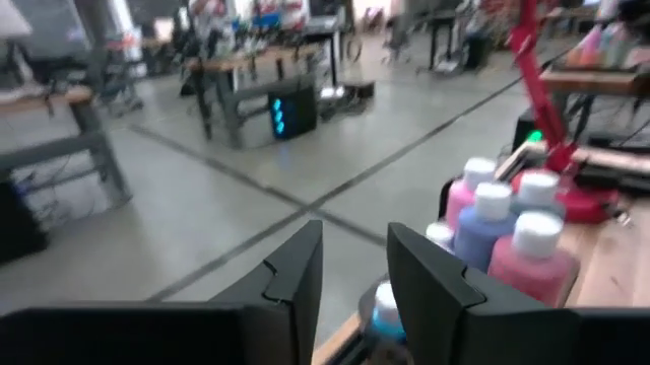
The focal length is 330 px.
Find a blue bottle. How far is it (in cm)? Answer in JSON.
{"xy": [485, 219], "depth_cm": 27.6}
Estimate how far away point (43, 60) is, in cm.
223.5
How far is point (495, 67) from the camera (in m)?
5.77
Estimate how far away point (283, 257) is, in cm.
7.9
